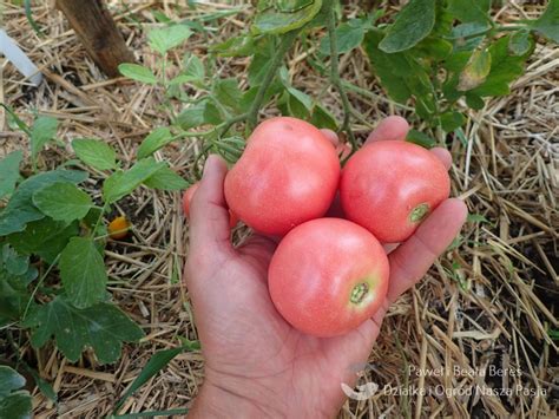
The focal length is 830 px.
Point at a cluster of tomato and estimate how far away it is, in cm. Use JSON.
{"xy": [317, 240], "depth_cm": 48.9}
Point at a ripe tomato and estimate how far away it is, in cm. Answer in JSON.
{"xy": [328, 276], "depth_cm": 48.2}
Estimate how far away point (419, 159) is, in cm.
51.4
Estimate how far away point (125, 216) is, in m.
0.705
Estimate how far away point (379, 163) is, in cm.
51.3
